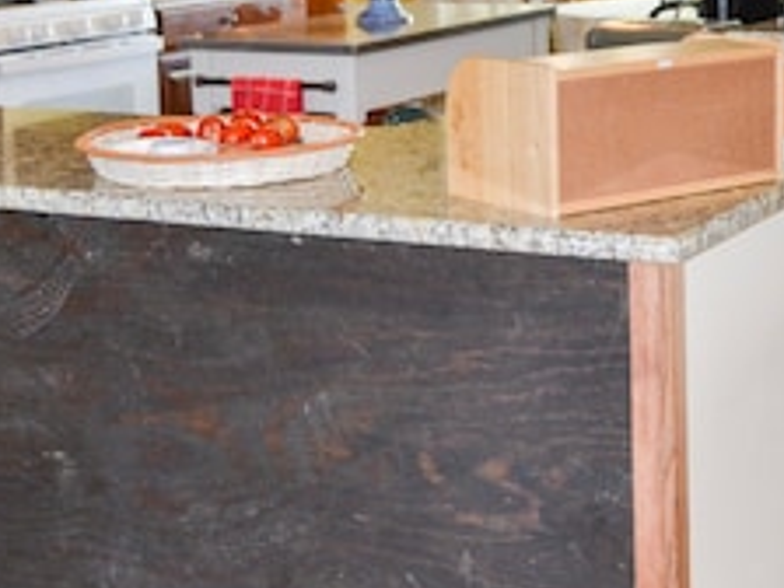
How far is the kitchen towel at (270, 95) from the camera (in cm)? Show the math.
Edge pixels: (229, 93), (304, 98)
Real span: about 10.5 cm
Apparent span = sqrt((304 - 229)^2 + (98 - 93)^2) = 75 px
Focal length: about 1870 px
Depth = focal length * real span / apparent span = 1870 * 10.5 / 75 = 261.8 cm
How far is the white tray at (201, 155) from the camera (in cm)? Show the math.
Edge pixels: (80, 151), (356, 148)
Real span: about 34.0 cm
Apparent span = sqrt((356 - 80)^2 + (151 - 148)^2) = 276 px
Depth = focal length * real span / apparent span = 1870 * 34.0 / 276 = 230.4 cm
